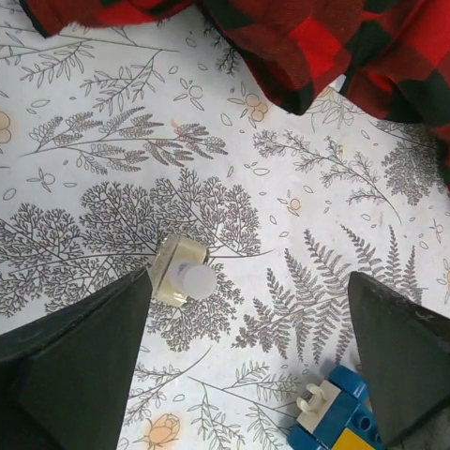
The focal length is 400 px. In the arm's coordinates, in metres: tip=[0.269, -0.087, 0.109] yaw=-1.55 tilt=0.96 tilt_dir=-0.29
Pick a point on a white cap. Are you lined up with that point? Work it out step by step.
White cap: pixel (195, 277)
Spot straight below the gripper: (215, 272)
Error right in the image ≈ -0.010 m
Error up in the image ≈ -0.002 m
Image right, in the arm's axes = (cos(yaw), sin(yaw)) = (cos(-1.55), sin(-1.55)) = (0.021, -1.000)
Image up, in the arm's axes = (-sin(yaw), cos(yaw)) = (1.000, 0.021)
Move = error right · image right + error up · image up = -0.010 · (0.021, -1.000) + (-0.002) · (1.000, 0.021) = (-0.002, 0.010) m
New position = tip + move = (0.269, -0.087) + (-0.002, 0.010) = (0.267, -0.077) m
Length of the move = √((-0.002)² + 0.010²) = 0.010 m
Lined up (within 0.02 m)? 0.010 < 0.02, so yes
